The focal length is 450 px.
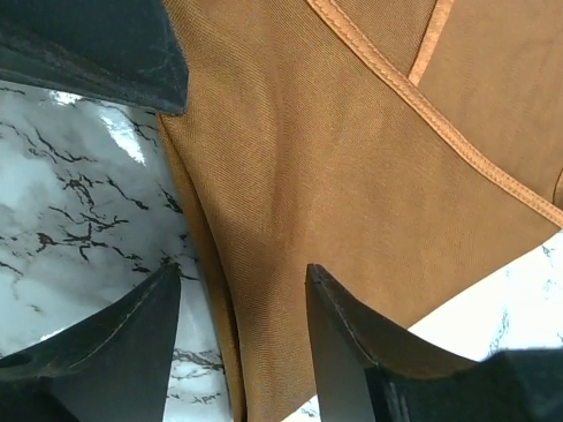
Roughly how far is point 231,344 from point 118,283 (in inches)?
1.92

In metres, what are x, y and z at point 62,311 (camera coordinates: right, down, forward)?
(-0.068, 0.031, 0.136)

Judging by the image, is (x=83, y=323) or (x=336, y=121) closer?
(x=83, y=323)

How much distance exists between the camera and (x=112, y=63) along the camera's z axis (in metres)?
0.089

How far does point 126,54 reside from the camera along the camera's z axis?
0.093 m

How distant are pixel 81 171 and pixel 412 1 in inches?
5.32

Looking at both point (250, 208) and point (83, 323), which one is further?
point (250, 208)

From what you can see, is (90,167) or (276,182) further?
(276,182)

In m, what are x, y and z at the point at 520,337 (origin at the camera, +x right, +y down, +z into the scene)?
(0.165, 0.087, 0.317)

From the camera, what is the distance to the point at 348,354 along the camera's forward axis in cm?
8.0

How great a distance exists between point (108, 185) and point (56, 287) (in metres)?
0.035

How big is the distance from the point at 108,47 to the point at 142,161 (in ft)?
0.175

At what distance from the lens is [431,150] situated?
0.204 m

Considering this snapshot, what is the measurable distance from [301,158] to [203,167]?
0.134ft

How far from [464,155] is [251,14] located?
131 millimetres

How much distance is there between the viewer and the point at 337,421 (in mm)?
90

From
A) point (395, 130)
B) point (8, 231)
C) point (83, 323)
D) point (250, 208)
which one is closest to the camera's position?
point (83, 323)

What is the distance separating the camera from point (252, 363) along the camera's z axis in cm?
16.9

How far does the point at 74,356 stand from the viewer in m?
0.075

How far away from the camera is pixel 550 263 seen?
31.0 centimetres

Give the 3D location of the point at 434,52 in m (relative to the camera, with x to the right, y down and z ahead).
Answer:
(0.062, -0.065, 0.188)

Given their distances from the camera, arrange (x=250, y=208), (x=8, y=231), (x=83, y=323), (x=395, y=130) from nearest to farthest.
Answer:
(x=83, y=323) → (x=8, y=231) → (x=250, y=208) → (x=395, y=130)

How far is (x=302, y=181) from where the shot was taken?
0.166m
